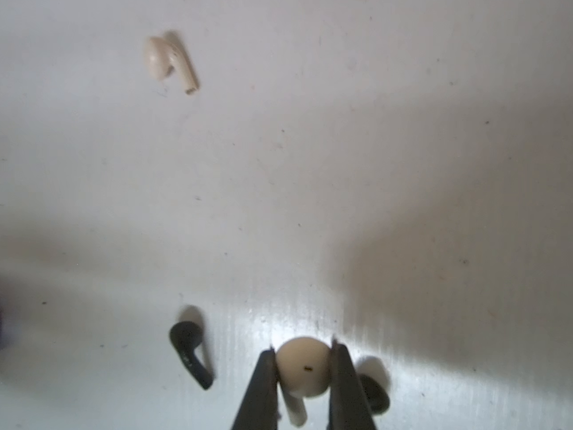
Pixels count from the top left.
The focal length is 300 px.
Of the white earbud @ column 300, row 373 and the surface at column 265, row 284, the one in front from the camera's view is the white earbud @ column 300, row 373.
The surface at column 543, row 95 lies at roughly 97 mm from the camera.
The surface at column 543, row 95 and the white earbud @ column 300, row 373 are 119 mm apart.
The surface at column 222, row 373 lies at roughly 153 mm from the camera.
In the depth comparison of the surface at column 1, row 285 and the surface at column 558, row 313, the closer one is the surface at column 558, row 313.
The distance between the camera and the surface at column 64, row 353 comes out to 192 mm.
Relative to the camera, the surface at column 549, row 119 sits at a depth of 97 mm.
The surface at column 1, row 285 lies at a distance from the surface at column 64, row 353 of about 65 mm.
